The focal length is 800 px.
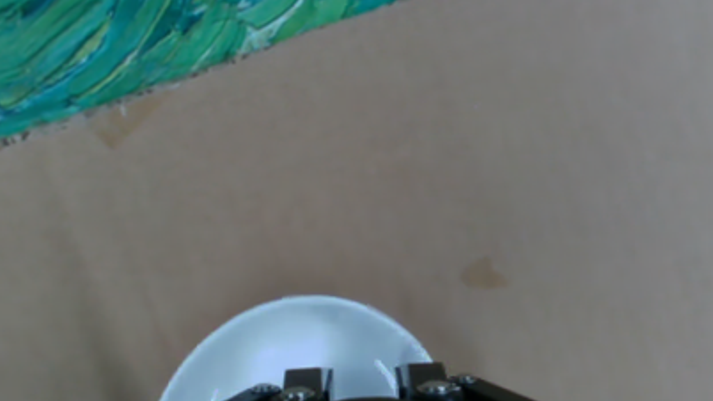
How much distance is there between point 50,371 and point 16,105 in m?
0.096

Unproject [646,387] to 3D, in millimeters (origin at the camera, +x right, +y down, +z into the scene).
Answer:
(114, 73, 307)

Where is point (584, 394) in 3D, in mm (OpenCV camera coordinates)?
(88, 75, 304)

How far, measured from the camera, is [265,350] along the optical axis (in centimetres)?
26.1

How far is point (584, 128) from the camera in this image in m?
0.300

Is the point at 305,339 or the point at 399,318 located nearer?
the point at 305,339

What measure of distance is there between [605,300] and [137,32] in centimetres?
20.5

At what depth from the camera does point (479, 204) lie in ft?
0.973

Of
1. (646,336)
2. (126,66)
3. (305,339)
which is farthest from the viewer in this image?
(646,336)

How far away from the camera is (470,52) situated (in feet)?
0.965

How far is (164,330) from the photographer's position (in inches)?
11.31

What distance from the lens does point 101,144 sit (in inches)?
11.12

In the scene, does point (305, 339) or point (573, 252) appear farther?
point (573, 252)

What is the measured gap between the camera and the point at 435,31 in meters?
0.293

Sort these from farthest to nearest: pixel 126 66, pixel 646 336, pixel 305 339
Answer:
pixel 646 336, pixel 126 66, pixel 305 339

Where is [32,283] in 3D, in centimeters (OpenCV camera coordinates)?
(-11.6, 2.9, 28.2)

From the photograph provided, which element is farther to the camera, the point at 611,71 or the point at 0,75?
the point at 611,71

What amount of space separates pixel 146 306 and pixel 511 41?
16.9 cm

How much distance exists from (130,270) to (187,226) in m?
0.026

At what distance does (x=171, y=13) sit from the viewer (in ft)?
0.926

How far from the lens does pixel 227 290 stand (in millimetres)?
289

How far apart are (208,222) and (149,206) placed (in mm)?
22

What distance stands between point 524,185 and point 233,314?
12.1 centimetres
